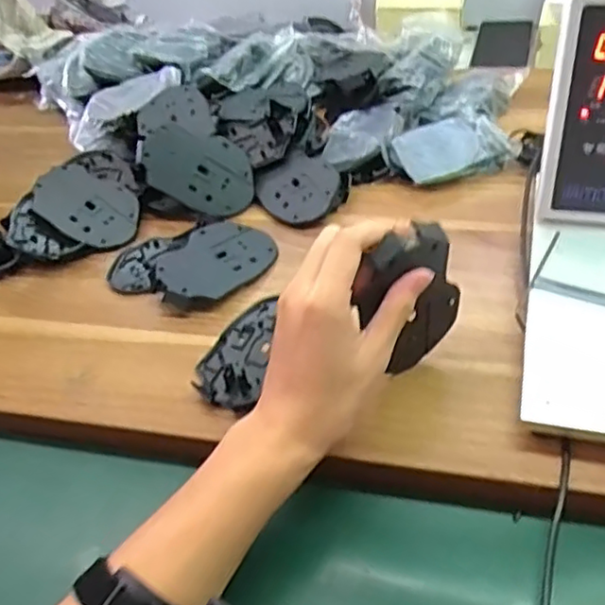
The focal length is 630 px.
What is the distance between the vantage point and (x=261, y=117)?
683mm

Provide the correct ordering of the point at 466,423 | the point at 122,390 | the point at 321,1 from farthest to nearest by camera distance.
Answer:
the point at 321,1, the point at 122,390, the point at 466,423

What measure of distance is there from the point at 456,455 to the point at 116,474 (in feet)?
1.245

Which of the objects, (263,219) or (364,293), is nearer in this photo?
(364,293)

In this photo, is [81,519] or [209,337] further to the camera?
[81,519]

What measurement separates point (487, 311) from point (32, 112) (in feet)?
2.830

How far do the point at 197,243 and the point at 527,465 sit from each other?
33.1 cm

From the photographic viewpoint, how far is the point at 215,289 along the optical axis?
527 millimetres

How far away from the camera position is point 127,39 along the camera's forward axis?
818mm

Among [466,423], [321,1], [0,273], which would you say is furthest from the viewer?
[321,1]

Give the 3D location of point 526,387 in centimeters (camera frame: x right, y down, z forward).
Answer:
(14.1, 5.3, 39.5)

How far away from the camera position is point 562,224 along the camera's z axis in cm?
51.5

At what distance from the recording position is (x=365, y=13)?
3.246ft

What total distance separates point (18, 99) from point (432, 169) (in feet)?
2.373

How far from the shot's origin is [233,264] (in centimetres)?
54.9

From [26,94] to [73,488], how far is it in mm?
690

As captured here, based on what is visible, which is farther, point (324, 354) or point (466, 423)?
point (466, 423)

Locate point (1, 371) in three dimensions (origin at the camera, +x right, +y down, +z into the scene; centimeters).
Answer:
(-23.0, 5.3, 49.2)

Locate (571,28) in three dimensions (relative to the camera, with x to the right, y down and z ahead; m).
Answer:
(0.182, -0.185, 0.422)

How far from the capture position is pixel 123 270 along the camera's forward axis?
57.4 cm

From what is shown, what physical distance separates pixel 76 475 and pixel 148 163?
0.310 m

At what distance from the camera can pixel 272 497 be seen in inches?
13.93

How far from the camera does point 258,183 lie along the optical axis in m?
0.639
